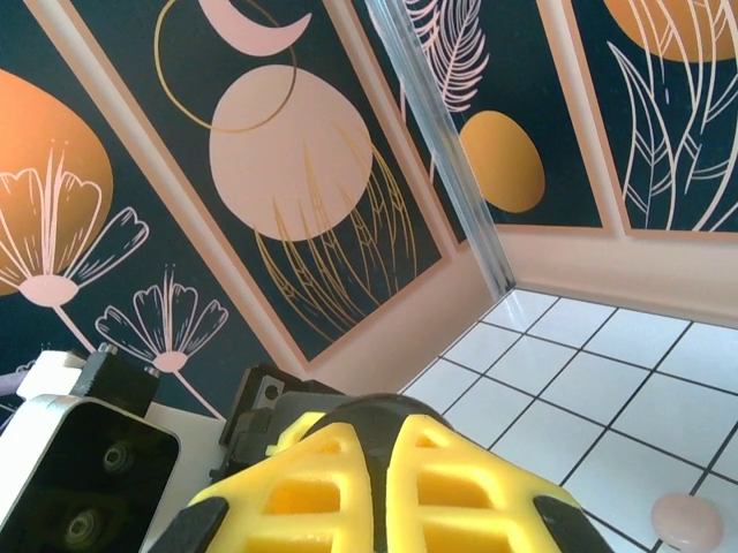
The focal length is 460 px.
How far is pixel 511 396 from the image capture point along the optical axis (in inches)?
24.39

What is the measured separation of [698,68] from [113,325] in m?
0.73

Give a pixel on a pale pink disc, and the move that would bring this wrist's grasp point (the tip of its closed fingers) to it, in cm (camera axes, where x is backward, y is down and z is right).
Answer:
(688, 521), offset (-29.3, 17.1, 27.2)

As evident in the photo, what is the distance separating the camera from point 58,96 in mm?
526

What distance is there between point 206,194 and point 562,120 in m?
0.49

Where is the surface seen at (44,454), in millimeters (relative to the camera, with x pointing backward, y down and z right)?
(-117, 45, -84)

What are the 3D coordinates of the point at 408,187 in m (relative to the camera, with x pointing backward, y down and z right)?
(-0.784, -0.162, 0.069)

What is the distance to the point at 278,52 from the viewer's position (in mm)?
645

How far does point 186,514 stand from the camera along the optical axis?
0.198 feet

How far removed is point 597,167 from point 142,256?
614 millimetres

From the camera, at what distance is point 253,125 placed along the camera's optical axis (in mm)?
642

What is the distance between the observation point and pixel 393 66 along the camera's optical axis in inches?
28.89

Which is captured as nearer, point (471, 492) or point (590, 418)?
point (471, 492)

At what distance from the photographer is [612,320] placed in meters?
0.65

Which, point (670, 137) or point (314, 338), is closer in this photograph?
point (670, 137)

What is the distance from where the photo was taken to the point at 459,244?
2.803 feet

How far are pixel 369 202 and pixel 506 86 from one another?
0.872 ft
